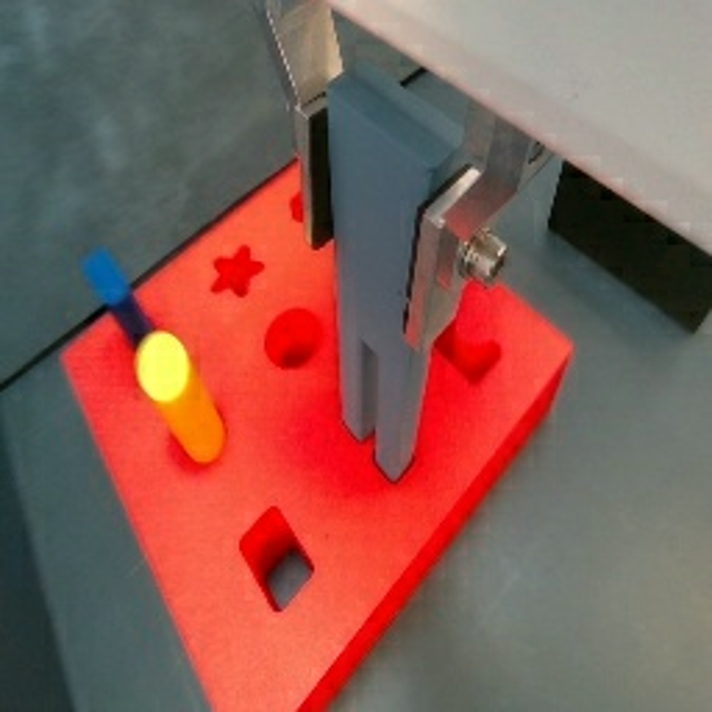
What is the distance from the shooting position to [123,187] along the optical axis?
14.76 inches

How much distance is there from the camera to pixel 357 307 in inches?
6.54

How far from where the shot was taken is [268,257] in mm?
308

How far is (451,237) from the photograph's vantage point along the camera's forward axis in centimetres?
10.3

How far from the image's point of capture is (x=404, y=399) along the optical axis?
0.174 m

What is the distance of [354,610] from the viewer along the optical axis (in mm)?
197

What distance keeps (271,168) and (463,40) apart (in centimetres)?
37.9

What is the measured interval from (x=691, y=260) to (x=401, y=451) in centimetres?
22.7

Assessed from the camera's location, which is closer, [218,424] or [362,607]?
[362,607]

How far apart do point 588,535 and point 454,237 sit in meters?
0.207

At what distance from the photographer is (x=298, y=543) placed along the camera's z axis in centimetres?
21.9

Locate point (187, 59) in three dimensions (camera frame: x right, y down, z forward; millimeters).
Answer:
(-144, -202, 388)

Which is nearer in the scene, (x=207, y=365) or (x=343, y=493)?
(x=343, y=493)

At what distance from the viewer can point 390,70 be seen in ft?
1.527

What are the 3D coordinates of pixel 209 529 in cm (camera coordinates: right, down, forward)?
(-7.0, 6.6, 22.2)

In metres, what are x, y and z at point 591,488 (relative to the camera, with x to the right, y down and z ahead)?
(0.146, 0.058, 0.259)

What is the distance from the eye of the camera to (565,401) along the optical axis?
0.939ft

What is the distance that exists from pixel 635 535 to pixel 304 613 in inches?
7.42

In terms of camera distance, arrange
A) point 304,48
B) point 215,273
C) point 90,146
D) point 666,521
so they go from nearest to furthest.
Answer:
point 304,48, point 666,521, point 215,273, point 90,146

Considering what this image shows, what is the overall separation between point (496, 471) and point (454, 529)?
3.5cm

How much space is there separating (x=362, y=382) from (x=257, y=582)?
89mm

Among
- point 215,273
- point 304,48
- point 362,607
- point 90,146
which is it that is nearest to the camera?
point 304,48

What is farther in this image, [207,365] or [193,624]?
[207,365]
